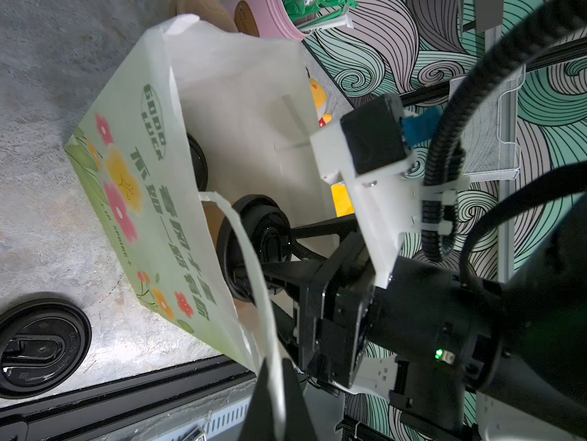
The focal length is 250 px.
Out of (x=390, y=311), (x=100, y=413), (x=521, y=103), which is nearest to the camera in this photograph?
(x=390, y=311)

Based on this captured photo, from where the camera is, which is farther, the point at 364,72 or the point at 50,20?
the point at 364,72

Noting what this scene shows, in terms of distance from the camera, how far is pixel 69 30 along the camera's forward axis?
10.77 inches

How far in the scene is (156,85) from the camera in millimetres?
113

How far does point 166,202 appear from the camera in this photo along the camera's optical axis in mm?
146

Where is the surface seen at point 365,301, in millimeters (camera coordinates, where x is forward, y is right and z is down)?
(137, 38, 41)

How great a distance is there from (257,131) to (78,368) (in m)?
0.32

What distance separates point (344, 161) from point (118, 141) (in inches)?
5.94

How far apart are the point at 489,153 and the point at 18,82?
900 mm

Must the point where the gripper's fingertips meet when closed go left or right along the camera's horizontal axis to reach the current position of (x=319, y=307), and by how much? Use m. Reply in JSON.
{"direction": "right", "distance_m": 0.023}

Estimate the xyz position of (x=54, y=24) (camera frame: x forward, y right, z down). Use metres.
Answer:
(0.263, -0.273, -0.208)

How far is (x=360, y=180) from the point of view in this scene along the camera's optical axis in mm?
129

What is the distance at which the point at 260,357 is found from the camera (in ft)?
0.53

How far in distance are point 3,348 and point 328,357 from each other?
0.30 meters

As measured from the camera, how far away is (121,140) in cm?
15.7

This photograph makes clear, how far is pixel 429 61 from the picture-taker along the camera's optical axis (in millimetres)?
764

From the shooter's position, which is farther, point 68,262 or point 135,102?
point 68,262

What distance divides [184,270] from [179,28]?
0.13 m

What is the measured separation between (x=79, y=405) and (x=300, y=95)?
1.339 ft

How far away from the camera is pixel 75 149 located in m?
0.24

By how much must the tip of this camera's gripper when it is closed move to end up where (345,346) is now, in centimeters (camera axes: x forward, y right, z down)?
(4.7, 3.7, 1.3)

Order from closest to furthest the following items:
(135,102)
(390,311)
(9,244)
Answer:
(135,102)
(390,311)
(9,244)

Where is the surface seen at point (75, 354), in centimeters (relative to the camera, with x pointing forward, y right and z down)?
(24.9, -24.2, 13.9)

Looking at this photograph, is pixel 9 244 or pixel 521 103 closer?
pixel 9 244

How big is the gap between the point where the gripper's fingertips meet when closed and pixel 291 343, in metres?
0.08

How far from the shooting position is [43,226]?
0.822ft

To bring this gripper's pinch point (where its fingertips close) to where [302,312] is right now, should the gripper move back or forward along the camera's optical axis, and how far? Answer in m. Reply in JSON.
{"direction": "forward", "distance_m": 0.052}
